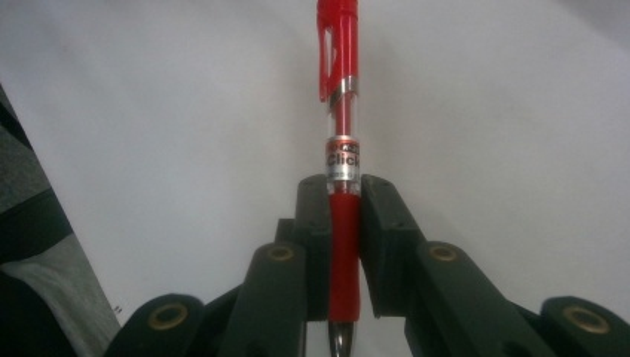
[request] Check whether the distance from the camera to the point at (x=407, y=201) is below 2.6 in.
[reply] No.
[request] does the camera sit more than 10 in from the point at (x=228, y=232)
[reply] No.
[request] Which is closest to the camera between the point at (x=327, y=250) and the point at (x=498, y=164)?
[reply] The point at (x=327, y=250).
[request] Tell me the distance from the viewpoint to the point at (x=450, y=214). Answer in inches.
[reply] 5.5 in.
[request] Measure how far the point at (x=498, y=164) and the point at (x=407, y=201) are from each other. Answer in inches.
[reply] 1.8 in.
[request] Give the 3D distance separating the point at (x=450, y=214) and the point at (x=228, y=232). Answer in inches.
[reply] 3.8 in.
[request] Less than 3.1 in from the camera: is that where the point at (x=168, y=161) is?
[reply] No.
